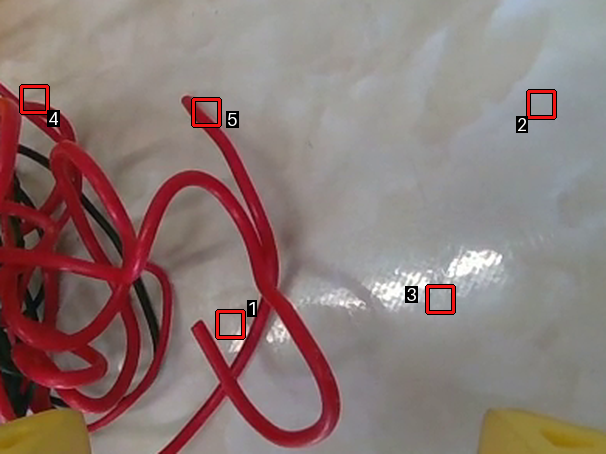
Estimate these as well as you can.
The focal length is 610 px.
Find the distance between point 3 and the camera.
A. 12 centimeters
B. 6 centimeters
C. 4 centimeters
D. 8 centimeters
A.
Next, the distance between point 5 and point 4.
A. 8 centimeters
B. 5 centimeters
B.
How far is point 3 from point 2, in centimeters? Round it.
4 centimeters.
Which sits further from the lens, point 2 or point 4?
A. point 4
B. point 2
A.
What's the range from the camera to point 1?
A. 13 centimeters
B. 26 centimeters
A.
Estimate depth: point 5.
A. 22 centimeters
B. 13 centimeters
B.
